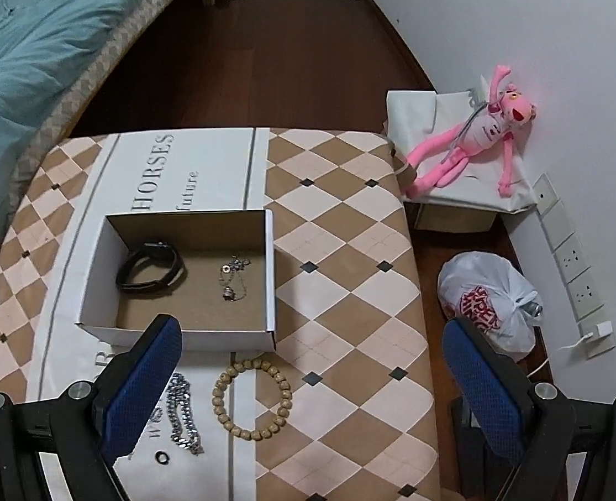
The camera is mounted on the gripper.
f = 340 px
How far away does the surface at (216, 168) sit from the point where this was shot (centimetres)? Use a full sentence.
The distance between the lens and the surface at (216, 168) is 43.7 cm.

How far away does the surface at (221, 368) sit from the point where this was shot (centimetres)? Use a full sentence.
The distance between the lens and the surface at (221, 368) is 30.9 cm.

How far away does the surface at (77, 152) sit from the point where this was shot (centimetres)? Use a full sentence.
The distance between the lens and the surface at (77, 152) is 44.7 cm.

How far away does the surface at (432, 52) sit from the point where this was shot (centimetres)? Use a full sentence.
The distance between the lens and the surface at (432, 52) is 116.3 cm.

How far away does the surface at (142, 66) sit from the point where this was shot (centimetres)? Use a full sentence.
The distance between the lens and the surface at (142, 66) is 136.2 cm.

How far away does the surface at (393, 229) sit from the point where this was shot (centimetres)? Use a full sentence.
The distance between the lens and the surface at (393, 229) is 40.0 cm.

